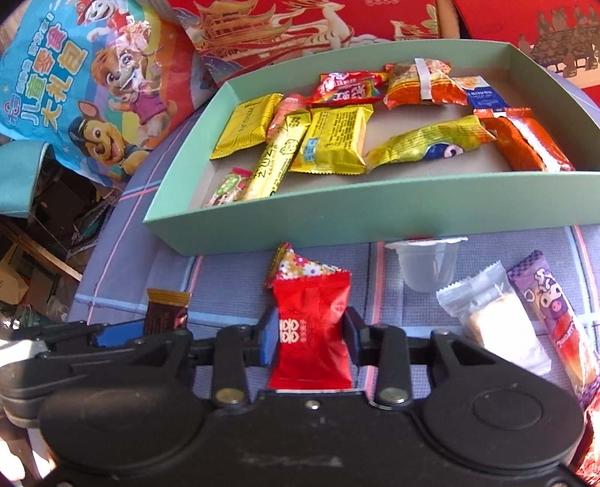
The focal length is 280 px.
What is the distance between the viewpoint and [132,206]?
33.1 cm

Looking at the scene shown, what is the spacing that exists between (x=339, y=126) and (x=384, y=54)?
0.137m

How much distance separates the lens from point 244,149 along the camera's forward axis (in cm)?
29.2

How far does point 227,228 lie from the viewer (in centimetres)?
19.1

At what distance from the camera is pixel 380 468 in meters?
0.036

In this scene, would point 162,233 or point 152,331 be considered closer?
point 152,331

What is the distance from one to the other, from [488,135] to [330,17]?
0.228m

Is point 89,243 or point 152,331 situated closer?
point 152,331

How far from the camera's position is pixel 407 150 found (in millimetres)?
194

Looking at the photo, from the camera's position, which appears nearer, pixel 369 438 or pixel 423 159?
pixel 369 438

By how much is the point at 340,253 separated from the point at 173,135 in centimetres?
38.4

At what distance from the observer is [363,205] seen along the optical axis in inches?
6.19

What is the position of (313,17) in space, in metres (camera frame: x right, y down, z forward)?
(0.003, -0.274, 0.248)

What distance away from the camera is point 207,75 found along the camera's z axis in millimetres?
382

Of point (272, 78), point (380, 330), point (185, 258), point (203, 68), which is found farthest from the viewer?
point (203, 68)

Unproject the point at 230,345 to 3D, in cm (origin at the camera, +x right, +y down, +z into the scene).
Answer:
(-2.5, 3.0, 7.9)

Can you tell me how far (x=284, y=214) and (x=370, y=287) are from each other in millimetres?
71

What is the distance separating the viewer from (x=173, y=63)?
0.337 metres

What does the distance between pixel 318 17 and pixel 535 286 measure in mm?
345

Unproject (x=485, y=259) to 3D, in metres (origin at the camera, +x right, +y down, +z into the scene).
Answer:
(0.115, 0.008, 0.158)

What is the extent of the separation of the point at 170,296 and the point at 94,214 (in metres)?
0.896

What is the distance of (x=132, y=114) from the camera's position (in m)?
0.355

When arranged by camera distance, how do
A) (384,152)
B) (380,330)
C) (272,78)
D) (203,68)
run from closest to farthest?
1. (380,330)
2. (384,152)
3. (272,78)
4. (203,68)
